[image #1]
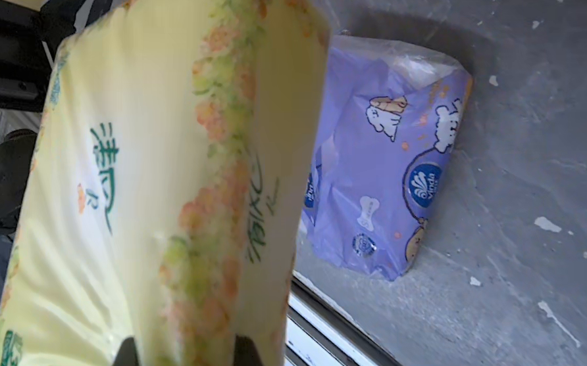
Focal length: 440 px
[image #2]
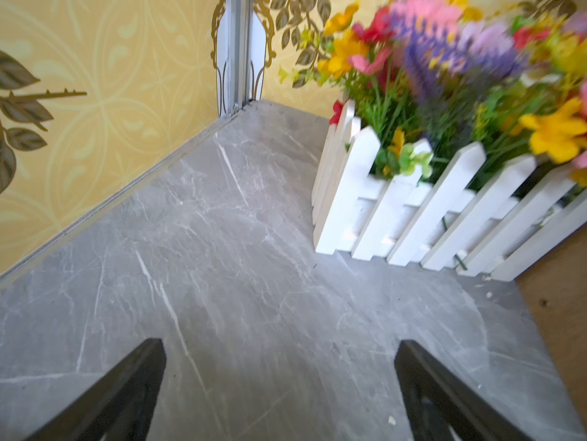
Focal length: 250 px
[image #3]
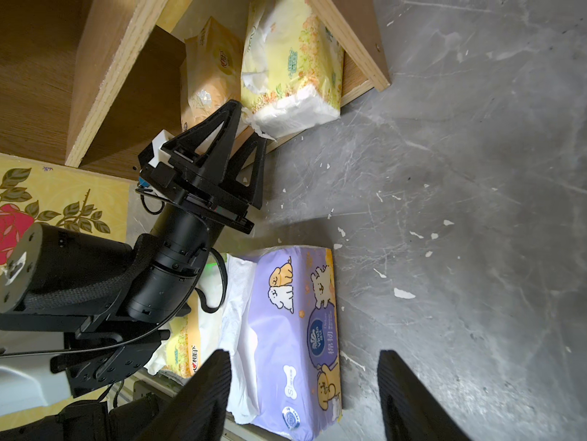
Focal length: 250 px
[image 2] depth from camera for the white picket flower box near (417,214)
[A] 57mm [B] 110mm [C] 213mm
[C]

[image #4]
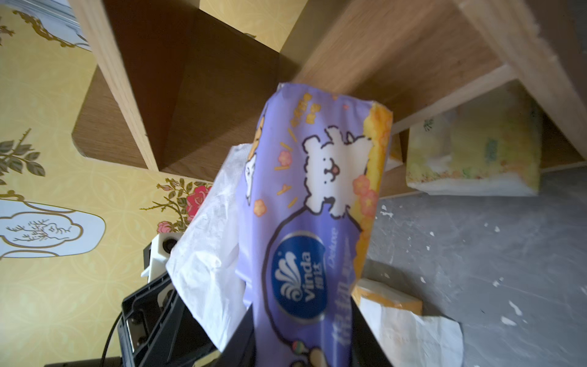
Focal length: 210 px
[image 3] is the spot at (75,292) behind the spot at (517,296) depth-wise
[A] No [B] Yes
[B]

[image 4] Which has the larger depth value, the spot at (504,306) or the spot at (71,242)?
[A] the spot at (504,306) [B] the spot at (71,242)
[B]

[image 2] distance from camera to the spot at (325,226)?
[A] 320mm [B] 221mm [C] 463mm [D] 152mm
[B]

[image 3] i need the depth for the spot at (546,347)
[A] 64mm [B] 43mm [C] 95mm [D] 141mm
[D]

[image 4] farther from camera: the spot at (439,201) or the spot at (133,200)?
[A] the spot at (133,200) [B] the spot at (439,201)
[A]

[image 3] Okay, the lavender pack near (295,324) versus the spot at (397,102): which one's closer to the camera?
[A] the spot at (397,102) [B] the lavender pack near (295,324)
[B]

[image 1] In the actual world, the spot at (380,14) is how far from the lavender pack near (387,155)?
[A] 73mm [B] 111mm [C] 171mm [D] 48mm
[B]

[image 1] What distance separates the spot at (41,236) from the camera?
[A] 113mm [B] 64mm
[A]

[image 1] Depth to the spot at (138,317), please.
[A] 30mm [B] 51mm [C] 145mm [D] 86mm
[D]

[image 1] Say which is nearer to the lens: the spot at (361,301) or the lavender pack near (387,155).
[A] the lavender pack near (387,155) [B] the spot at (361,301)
[A]

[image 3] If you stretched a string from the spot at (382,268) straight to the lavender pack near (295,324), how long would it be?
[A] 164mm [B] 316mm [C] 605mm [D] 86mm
[D]

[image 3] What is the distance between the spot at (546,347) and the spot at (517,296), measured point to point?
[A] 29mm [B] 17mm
[A]

